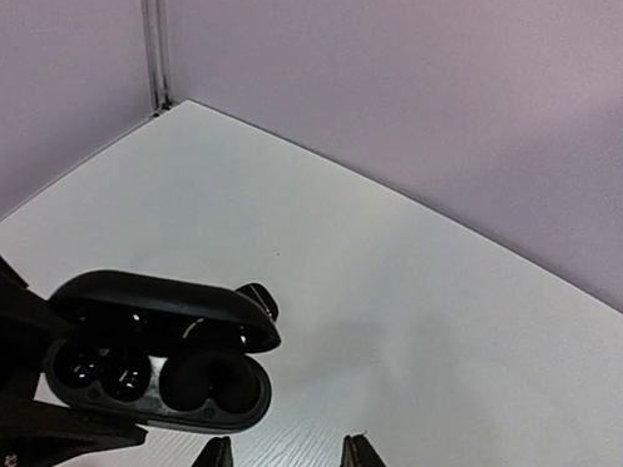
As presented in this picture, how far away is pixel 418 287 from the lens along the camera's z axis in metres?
0.509

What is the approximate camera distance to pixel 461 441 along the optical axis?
380 mm

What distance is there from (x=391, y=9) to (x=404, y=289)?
341 millimetres

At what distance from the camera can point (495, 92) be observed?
463 mm

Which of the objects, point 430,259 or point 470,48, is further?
point 430,259

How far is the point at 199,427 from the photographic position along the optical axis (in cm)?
10.3

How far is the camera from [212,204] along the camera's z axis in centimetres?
56.7

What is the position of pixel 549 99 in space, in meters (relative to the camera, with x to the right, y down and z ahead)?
(0.279, -0.155, 0.430)

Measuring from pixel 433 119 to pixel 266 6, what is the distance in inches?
11.08

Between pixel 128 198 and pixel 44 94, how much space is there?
8.93 inches

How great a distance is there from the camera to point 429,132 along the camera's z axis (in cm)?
54.6

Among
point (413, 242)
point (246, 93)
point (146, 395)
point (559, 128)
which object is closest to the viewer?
point (146, 395)

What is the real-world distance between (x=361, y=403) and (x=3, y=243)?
50.3cm

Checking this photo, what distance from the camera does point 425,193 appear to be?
24.08 inches

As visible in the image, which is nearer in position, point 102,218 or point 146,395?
point 146,395

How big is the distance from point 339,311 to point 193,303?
0.382m

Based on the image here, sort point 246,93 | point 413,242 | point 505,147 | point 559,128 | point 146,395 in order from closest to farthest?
point 146,395, point 559,128, point 505,147, point 413,242, point 246,93

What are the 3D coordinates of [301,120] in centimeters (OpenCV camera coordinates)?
(-1.4, -17.4, 64.8)

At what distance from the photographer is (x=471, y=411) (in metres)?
0.403

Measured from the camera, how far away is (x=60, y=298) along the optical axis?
10.0cm

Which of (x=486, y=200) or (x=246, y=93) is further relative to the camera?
(x=246, y=93)

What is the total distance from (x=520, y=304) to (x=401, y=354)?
0.618 ft

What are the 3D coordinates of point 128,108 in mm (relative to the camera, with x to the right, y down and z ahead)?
(-340, -236, 727)
